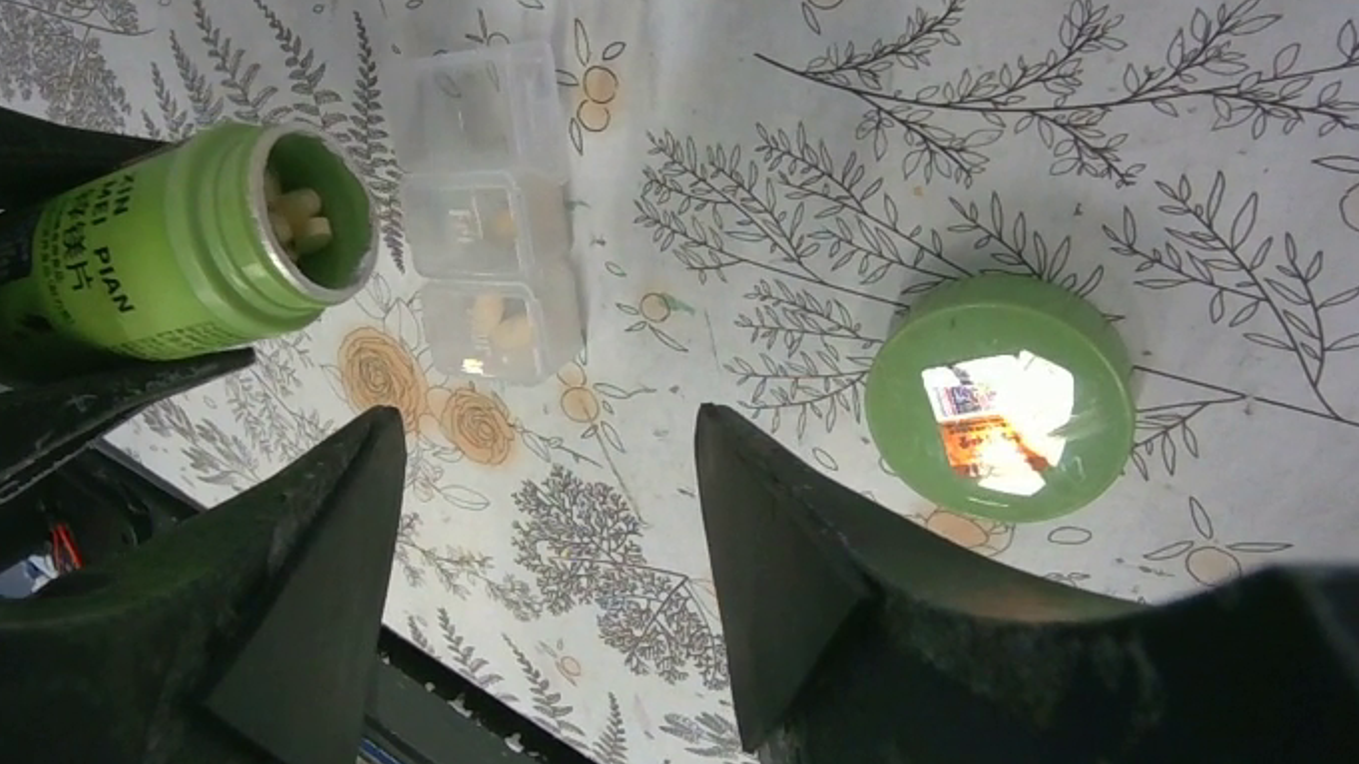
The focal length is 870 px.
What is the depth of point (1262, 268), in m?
0.155
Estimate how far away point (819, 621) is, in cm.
8.1
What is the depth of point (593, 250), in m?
0.233
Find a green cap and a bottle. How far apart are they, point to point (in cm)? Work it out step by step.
Green cap: pixel (1000, 378), depth ≈ 16.9 cm
Bottle: pixel (142, 268), depth ≈ 18.2 cm
Offset in the image plane ≈ 17.6 cm
Depth offset = 18.2 - 16.9 = 1.3 cm
Distance = √(offset in the image plane² + depth offset²) = √(17.6² + 1.3²) = 17.6 cm
